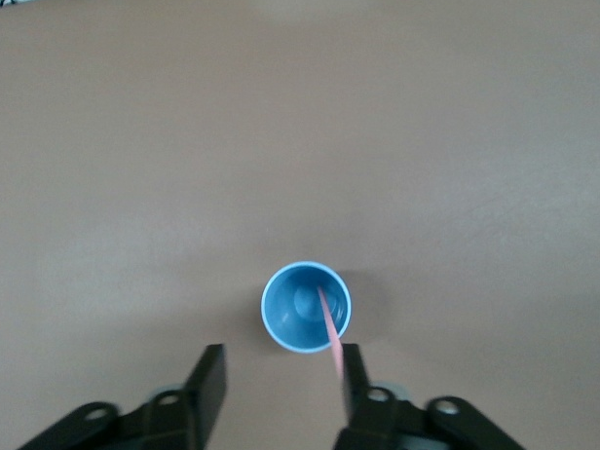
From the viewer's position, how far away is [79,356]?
46.4 cm

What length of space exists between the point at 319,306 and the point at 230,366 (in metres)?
0.128

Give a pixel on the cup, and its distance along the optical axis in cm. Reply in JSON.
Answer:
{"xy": [296, 307], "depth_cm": 42.6}

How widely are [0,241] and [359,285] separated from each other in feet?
1.545

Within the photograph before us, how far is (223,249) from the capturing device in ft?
1.497

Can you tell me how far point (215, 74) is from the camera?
0.489 meters

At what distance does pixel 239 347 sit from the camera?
43.8 centimetres

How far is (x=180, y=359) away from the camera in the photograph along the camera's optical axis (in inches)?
17.55

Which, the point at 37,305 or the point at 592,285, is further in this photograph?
the point at 37,305

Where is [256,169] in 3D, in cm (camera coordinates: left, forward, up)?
(5.3, 46.4, 6.7)

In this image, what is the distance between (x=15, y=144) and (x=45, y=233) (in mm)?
136

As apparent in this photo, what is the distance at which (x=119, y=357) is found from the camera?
456 mm

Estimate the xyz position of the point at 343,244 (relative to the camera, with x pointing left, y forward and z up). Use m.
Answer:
(-0.050, 0.438, -0.023)

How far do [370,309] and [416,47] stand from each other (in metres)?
0.321

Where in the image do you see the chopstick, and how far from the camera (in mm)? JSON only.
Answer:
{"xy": [330, 330], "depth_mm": 354}

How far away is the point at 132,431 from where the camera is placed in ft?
0.350

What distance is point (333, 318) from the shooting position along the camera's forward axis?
0.383 meters

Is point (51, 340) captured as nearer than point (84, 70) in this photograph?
Yes

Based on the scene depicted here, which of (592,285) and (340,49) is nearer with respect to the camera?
(592,285)
